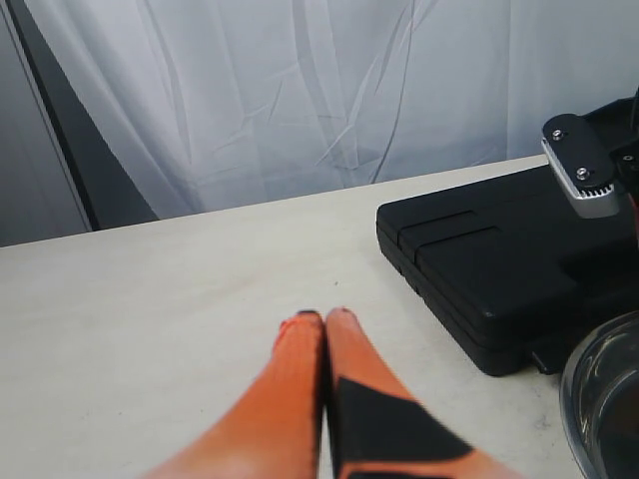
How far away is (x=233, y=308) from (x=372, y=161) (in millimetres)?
387

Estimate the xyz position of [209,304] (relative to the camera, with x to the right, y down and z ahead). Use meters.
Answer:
(-0.113, 0.091, 0.511)

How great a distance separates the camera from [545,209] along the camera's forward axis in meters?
0.473

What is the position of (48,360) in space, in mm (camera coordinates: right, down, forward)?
(-253, 135, 467)

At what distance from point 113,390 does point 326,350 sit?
1.263 ft

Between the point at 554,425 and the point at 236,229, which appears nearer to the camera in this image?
the point at 554,425

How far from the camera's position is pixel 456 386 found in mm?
384

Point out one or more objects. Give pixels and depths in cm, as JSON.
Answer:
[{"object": "white curtain", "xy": [349, 90], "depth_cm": 72.1}, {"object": "case", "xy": [498, 259], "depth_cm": 40.7}]

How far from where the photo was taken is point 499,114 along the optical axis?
76.9 cm

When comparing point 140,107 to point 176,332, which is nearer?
point 176,332

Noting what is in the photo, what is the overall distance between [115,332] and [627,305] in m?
0.453

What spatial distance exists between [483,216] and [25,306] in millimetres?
501

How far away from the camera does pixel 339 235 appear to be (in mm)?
608

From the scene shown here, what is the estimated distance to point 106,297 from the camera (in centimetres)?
54.9

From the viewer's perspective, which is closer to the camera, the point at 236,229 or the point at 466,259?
the point at 466,259

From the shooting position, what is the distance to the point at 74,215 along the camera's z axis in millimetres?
817

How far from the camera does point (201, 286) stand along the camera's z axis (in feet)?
1.781

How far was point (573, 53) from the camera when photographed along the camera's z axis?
0.728 metres
